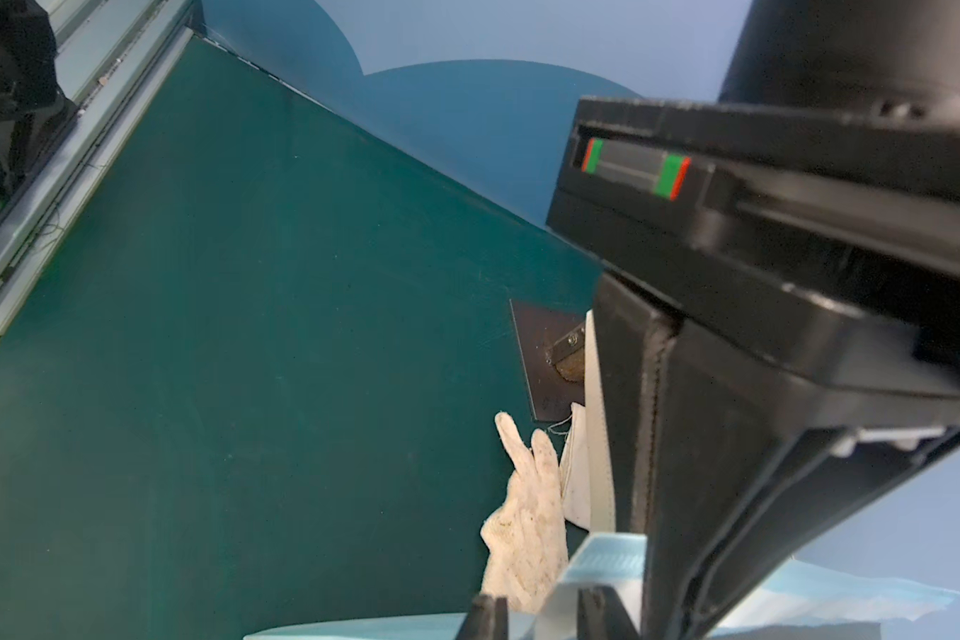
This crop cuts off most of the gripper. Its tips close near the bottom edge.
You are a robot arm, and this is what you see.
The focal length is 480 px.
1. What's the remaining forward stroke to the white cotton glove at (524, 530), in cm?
26.4
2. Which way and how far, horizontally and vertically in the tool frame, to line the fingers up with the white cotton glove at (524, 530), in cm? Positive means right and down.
(-1.3, 24.1)
